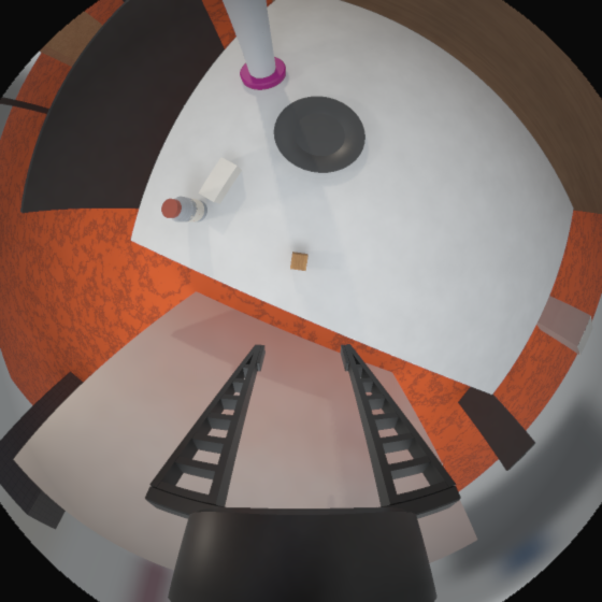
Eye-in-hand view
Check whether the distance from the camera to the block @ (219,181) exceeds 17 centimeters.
yep
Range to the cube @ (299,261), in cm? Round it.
around 38 centimeters
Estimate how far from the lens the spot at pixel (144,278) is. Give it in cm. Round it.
around 103 centimeters
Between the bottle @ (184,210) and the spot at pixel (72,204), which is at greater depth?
the spot at pixel (72,204)
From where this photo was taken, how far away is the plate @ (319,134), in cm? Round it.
around 33 centimeters
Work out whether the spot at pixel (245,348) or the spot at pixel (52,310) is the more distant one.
the spot at pixel (52,310)
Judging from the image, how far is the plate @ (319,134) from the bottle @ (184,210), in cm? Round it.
around 27 centimeters
